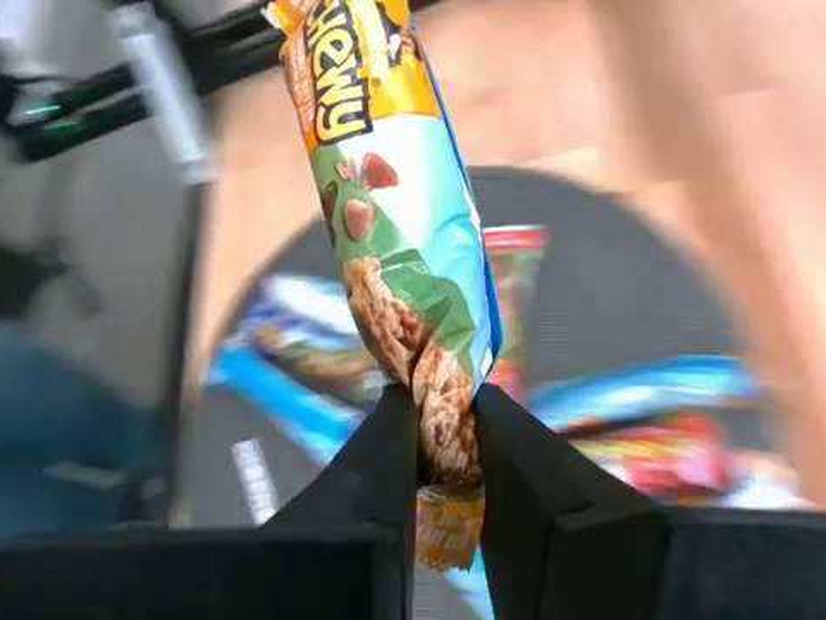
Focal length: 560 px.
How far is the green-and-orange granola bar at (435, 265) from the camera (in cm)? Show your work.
True size ≈ 2.7 cm
Edge pixels: (347, 290), (486, 251)
Apparent size = √((486 − 347)² + (290 − 251)²) = 144 px
Distance from the camera = focal length × true size / apparent size = 560 × 2.7 / 144 = 10.5 cm
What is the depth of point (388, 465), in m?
0.07
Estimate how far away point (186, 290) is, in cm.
47.8
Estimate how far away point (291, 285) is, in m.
0.41
